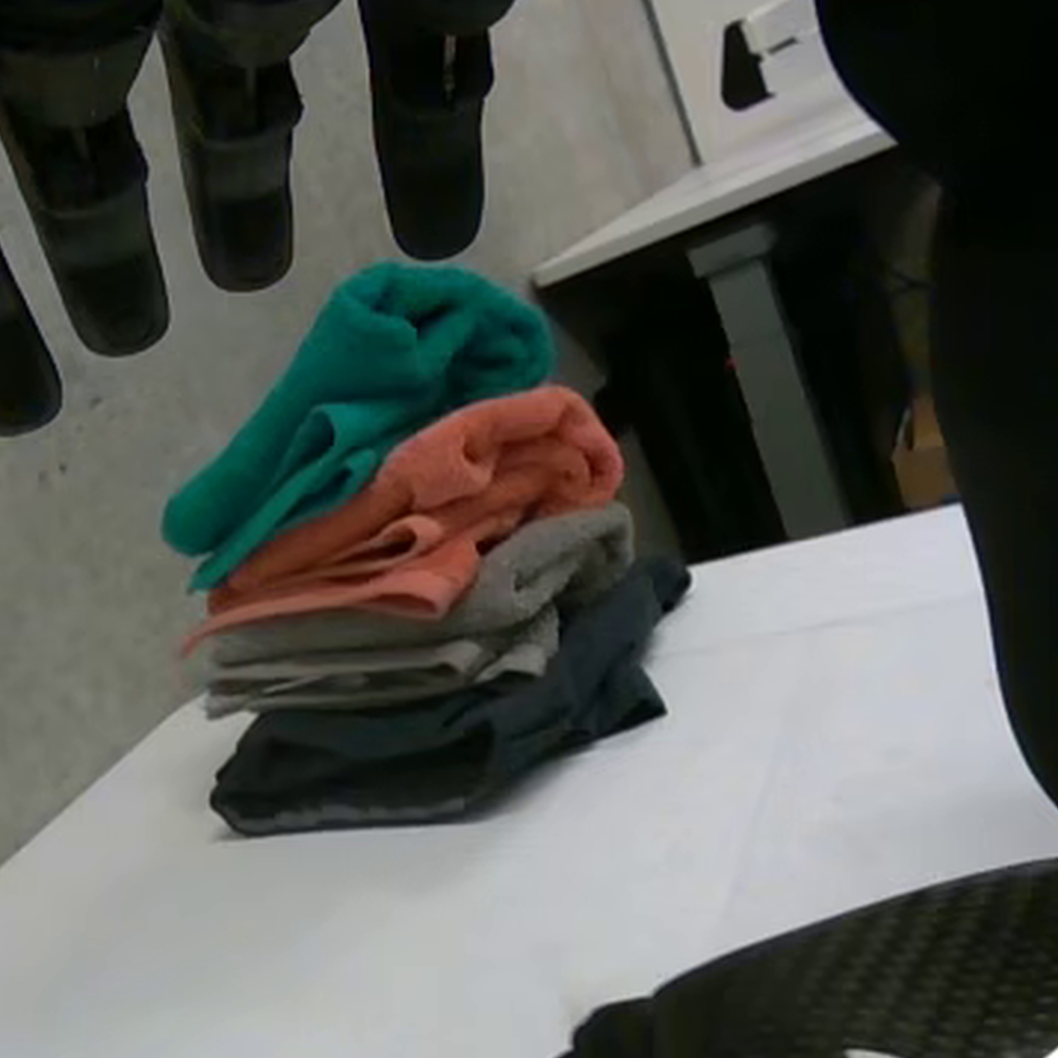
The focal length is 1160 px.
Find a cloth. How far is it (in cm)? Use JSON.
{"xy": [415, 763], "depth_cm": 56.8}
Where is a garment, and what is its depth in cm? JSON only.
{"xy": [518, 459], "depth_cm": 59.2}
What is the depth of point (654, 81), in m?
2.266
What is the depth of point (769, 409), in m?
1.750
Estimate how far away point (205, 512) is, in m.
0.631
